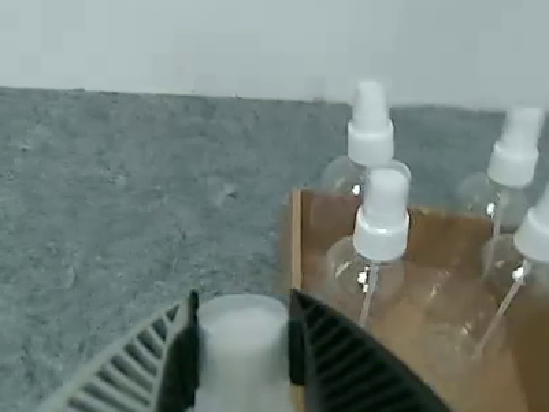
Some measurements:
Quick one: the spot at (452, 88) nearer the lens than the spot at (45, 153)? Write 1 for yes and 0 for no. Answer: 0
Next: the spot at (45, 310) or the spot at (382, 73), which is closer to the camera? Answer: spot at (45, 310)
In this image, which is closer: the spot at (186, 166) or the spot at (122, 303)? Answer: spot at (122, 303)
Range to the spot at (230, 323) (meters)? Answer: 0.124
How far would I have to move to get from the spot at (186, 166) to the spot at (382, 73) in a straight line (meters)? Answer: 0.239
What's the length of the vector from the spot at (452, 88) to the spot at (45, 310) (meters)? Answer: 0.459
